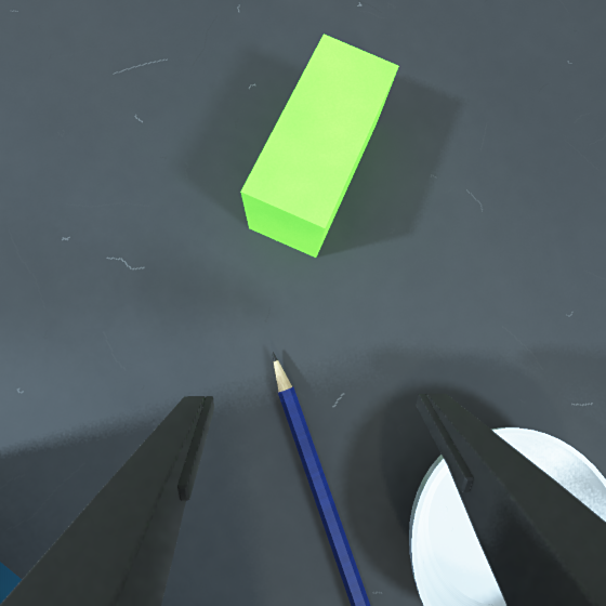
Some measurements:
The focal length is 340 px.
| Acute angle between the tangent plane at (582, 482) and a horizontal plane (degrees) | 61 |
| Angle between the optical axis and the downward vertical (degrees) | 12 |
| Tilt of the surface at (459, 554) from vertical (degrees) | 90 |
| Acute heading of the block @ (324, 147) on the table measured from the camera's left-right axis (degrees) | 66 |
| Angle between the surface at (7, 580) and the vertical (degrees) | 0 |
